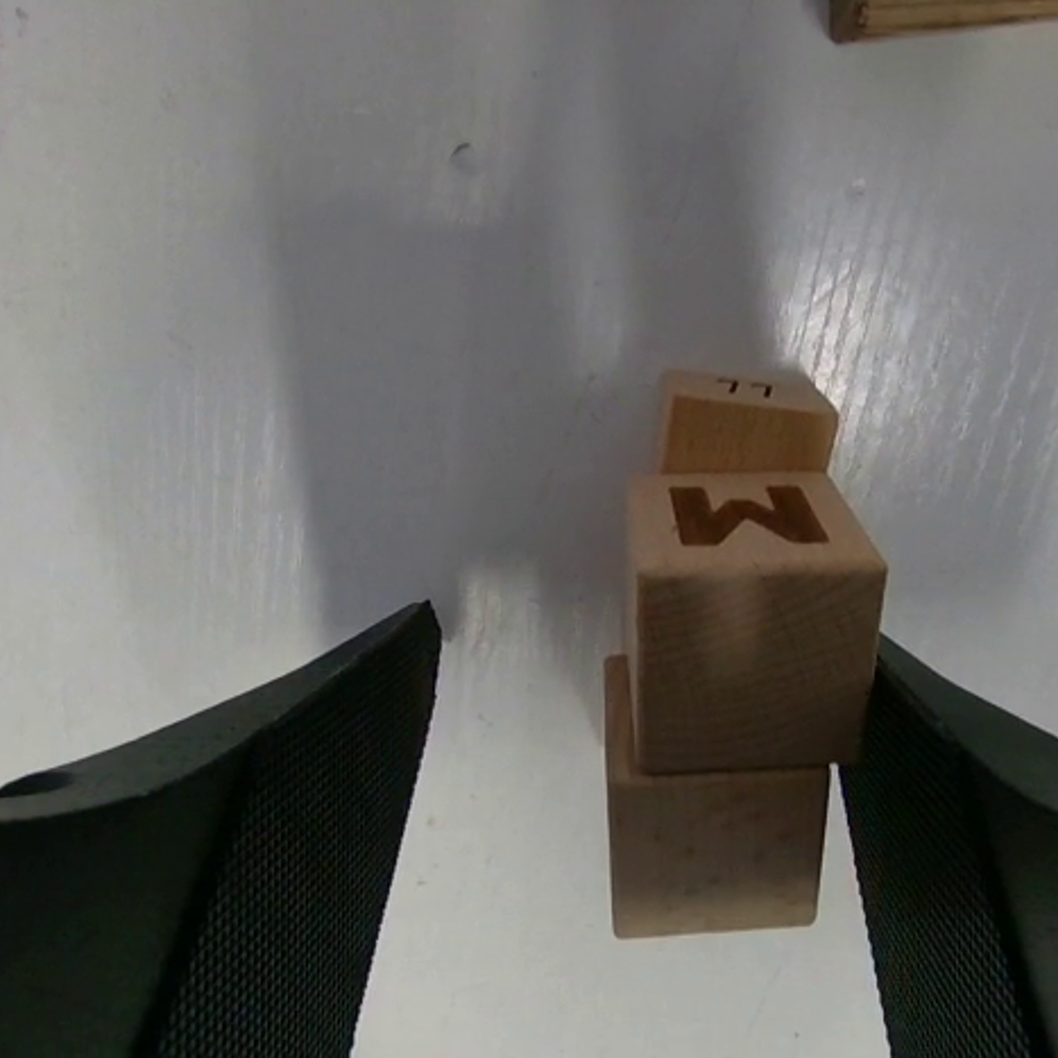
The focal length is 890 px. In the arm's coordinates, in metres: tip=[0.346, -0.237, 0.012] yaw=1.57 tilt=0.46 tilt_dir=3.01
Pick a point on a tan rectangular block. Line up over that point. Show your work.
Tan rectangular block: pixel (714, 852)
Going straight down, the gripper lands at: (627, 625)
Gap right in the image ≈ 0.011 m
Gap up in the image ≈ -0.014 m
Image right, in the arm's axes = (cos(yaw), sin(yaw)) = (cos(1.57), sin(1.57)) = (0.001, 1.000)
Image up, in the arm's axes = (-sin(yaw), cos(yaw)) = (-1.000, 0.001)
Move = gap right × image right + gap up × image up = 0.011 × (0.001, 1.000) + (-0.014) × (-1.000, 0.001) = (0.014, 0.011) m
Goal = tip + move = (0.346, -0.237) + (0.014, 0.011) = (0.360, -0.226) m
Distance to move = √(0.014² + 0.011²) = 0.018 m
Lined up already (within 0.02 m)? 0.018 < 0.02, so yes
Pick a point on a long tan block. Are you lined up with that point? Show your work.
Long tan block: pixel (875, 3)
Going straight down, the gripper lands at: (627, 625)
Gap right in the image ≈ 0.030 m
Gap up in the image ≈ 0.091 m
Image right, in the arm's axes = (cos(yaw), sin(yaw)) = (cos(1.57), sin(1.57)) = (0.001, 1.000)
Image up, in the arm's axes = (-sin(yaw), cos(yaw)) = (-1.000, 0.001)
Move = gap right × image right + gap up × image up = 0.030 × (0.001, 1.000) + 0.091 × (-1.000, 0.001) = (-0.091, 0.030) m
Goal = tip + move = (0.346, -0.237) + (-0.091, 0.030) = (0.255, -0.207) m
Distance to move = √((-0.091)² + 0.030²) = 0.096 m
Lined up (within 0.02 m)? 0.096 ≥ 0.02, so no
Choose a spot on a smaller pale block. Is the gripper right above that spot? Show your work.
Smaller pale block: pixel (723, 422)
Going straight down, the gripper lands at: (627, 625)
Gap right in the image ≈ 0.014 m
Gap up in the image ≈ 0.039 m
Image right, in the arm's axes = (cos(yaw), sin(yaw)) = (cos(1.57), sin(1.57)) = (0.001, 1.000)
Image up, in the arm's axes = (-sin(yaw), cos(yaw)) = (-1.000, 0.001)
Move = gap right × image right + gap up × image up = 0.014 × (0.001, 1.000) + 0.039 × (-1.000, 0.001) = (-0.039, 0.014) m
Goal = tip + move = (0.346, -0.237) + (-0.039, 0.014) = (0.307, -0.223) m
Distance to move = √((-0.039)² + 0.014²) = 0.041 m
Lined up (within 0.02 m)? 0.041 ≥ 0.02, so no
